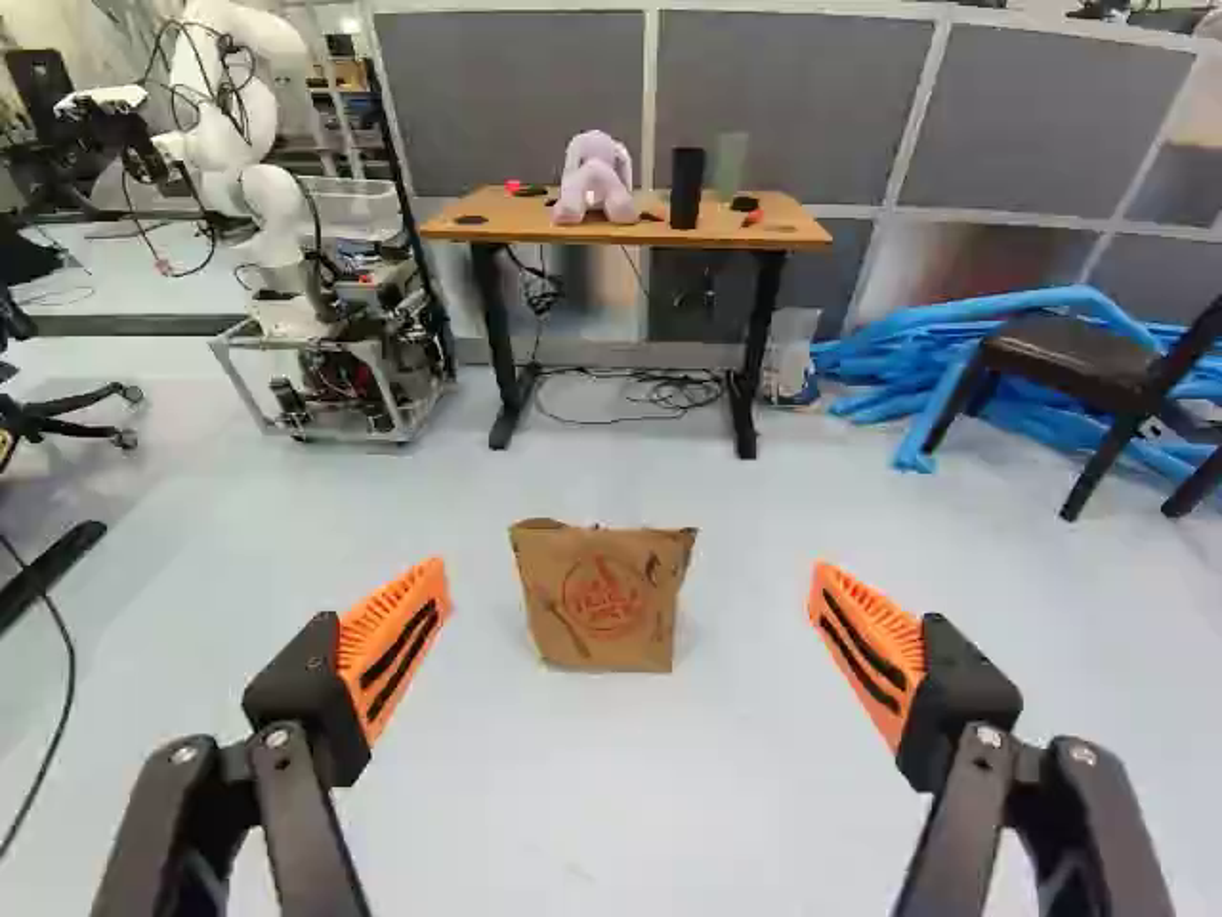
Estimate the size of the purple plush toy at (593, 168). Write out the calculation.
Actual span ≈ 20.7 cm
Opposite edges: (593, 130), (595, 210)
Span in pixels = √((595 − 593)² + (210 − 130)²) = 80 px
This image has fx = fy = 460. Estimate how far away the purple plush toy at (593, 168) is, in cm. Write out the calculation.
Distance from the camera = focal length × actual span ÷ span in pixels = 460 × 20.7 ÷ 80 = 119.0 cm
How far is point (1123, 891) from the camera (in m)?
0.074
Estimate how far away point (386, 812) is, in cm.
82.4
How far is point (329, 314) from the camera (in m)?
1.325
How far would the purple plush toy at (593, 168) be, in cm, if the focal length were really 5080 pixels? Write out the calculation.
Distance from the camera = focal length × actual span ÷ span in pixels = 5080 × 20.7 ÷ 80 = 1314.5 cm
